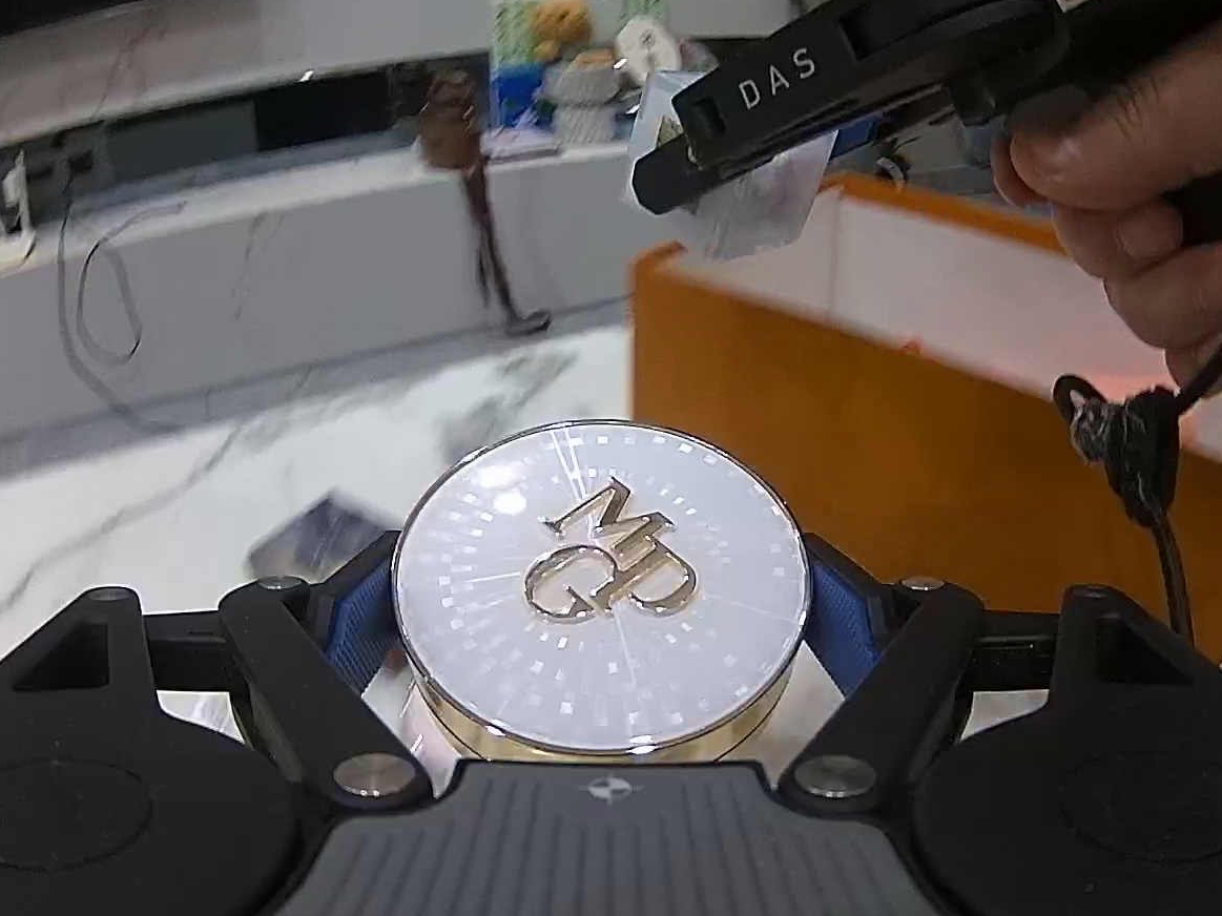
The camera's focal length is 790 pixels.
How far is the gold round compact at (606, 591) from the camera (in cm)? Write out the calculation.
True size ≈ 6.8 cm
Edge pixels: (393, 591), (810, 591)
Size in the image = 810 - 393 = 417 px
Distance = focal length * true size / size in the image = 790 * 6.8 / 417 = 12.9 cm
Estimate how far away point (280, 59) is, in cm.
133.3
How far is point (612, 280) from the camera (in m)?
1.55
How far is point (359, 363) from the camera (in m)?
1.37
